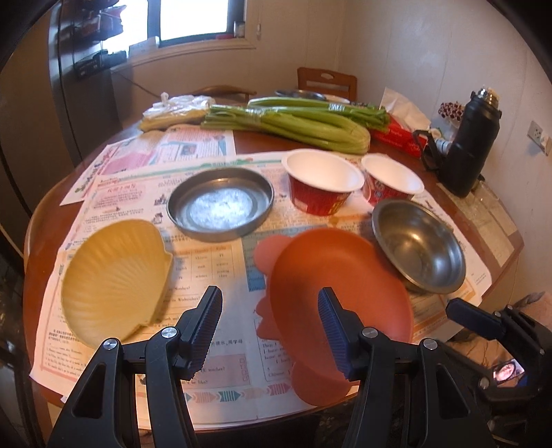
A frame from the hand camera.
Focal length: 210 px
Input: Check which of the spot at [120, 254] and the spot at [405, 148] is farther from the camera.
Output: the spot at [405, 148]
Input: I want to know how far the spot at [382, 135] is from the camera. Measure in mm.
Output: 476 millimetres
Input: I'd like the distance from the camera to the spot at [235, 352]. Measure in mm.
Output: 158 millimetres
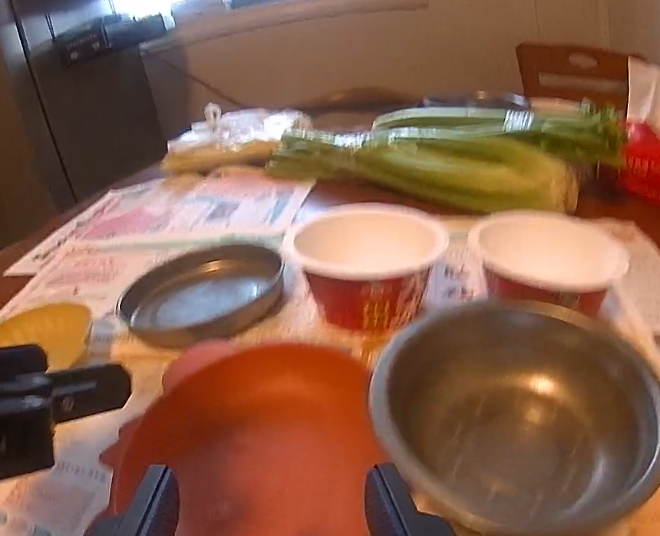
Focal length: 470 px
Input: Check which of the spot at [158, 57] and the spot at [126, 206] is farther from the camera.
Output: the spot at [158, 57]
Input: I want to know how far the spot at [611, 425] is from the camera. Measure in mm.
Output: 200 millimetres
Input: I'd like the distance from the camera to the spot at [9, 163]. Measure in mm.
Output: 920 millimetres
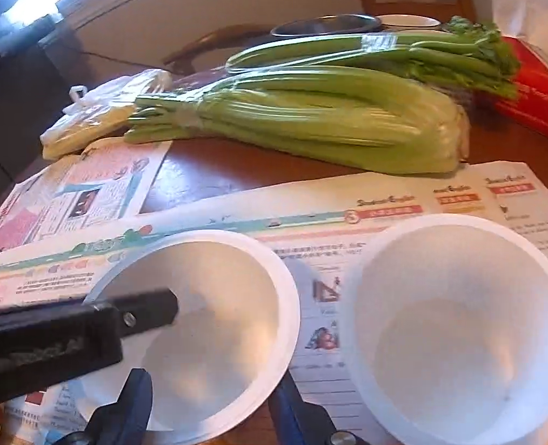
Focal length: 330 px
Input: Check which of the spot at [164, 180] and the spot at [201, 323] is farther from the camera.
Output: the spot at [164, 180]
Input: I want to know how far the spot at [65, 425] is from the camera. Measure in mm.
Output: 146 millimetres
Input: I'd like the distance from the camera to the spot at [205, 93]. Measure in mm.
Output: 316 millimetres
